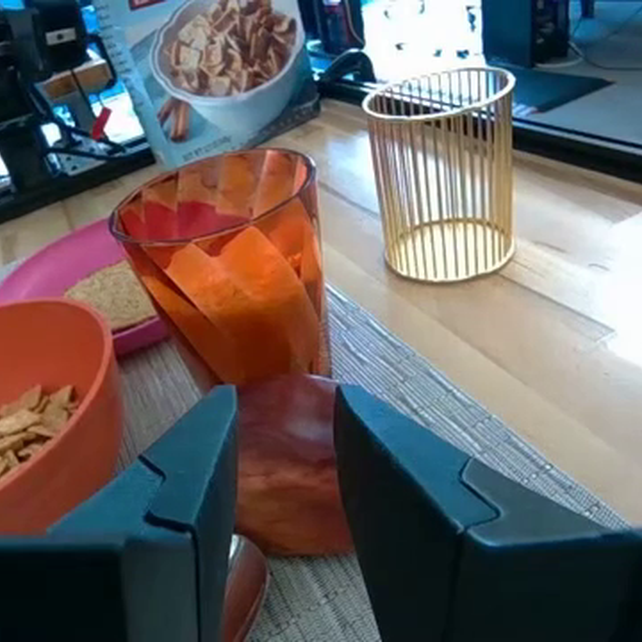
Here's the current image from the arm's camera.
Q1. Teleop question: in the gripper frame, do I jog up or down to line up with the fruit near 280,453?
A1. down

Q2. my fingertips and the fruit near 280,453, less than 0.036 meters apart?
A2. no

